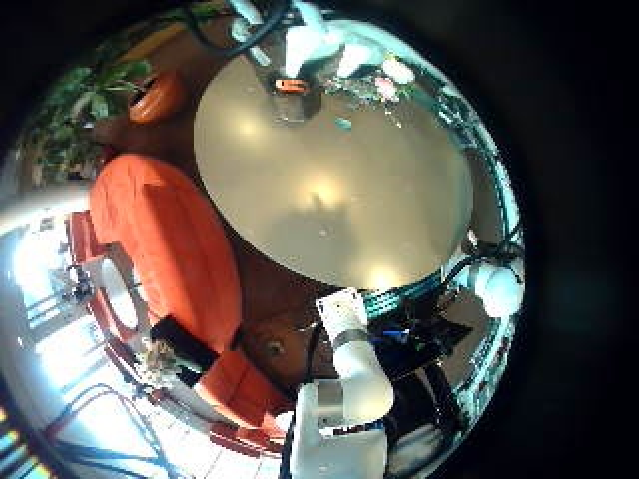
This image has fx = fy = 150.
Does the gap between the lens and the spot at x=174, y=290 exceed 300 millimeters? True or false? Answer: true
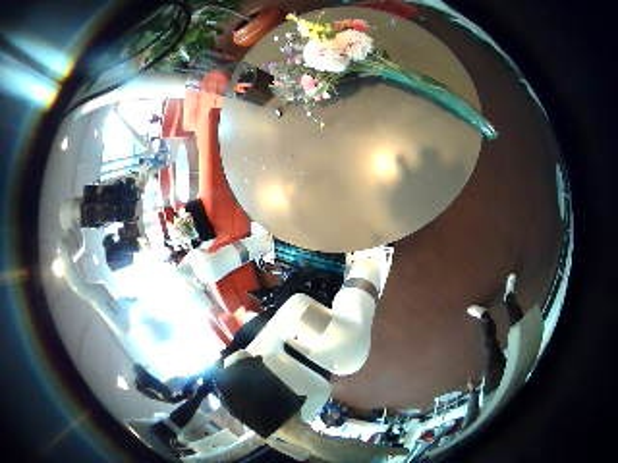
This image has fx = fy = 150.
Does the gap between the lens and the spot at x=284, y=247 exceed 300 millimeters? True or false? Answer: true
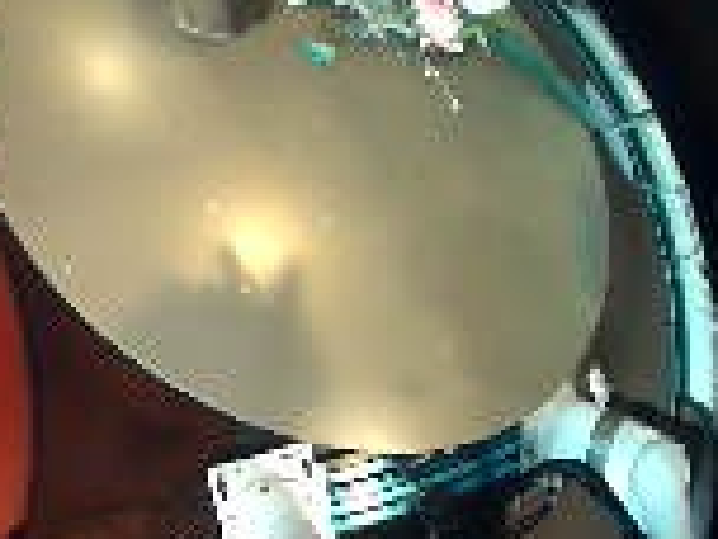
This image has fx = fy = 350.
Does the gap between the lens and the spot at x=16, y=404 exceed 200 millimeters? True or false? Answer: true
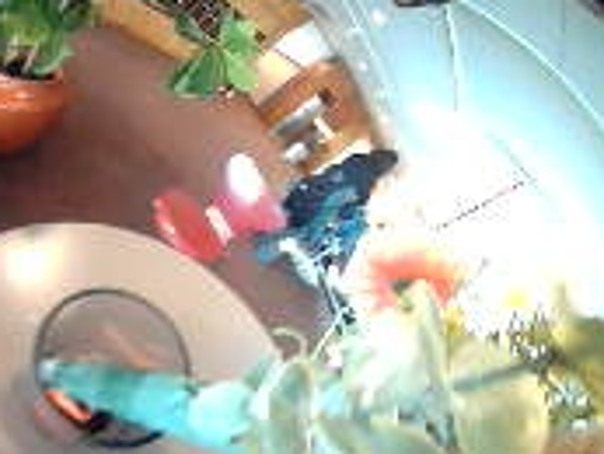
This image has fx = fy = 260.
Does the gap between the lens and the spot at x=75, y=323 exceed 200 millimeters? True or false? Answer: true
